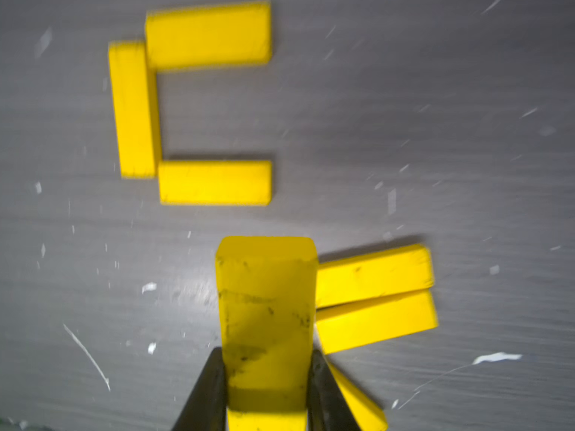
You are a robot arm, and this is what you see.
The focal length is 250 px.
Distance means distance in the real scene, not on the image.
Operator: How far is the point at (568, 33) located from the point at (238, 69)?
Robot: About 21.6 centimetres apart.
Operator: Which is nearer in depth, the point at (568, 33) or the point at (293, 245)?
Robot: That's the point at (293, 245).
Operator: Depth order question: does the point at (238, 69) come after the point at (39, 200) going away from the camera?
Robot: no
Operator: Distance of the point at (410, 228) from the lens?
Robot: It's about 19.6 centimetres away.
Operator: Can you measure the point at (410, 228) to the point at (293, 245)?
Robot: I'd say 15.3 centimetres.
